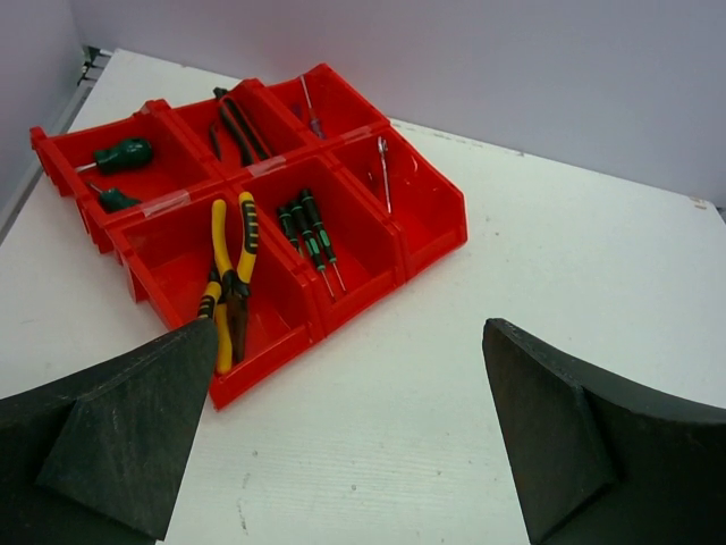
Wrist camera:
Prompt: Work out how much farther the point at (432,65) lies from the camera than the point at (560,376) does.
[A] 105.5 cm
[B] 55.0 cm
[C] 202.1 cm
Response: [B] 55.0 cm

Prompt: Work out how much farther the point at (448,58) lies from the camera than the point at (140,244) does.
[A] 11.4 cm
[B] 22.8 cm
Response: [B] 22.8 cm

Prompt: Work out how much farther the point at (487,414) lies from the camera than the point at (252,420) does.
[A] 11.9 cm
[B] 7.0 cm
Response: [B] 7.0 cm

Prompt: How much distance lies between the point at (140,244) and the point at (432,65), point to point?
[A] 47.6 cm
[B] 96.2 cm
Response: [A] 47.6 cm

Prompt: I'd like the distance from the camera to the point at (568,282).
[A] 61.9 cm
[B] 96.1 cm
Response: [A] 61.9 cm

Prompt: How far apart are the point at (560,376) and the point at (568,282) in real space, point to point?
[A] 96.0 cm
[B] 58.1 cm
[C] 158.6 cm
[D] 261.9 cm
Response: [B] 58.1 cm

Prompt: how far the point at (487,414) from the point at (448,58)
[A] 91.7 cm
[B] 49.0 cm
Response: [B] 49.0 cm

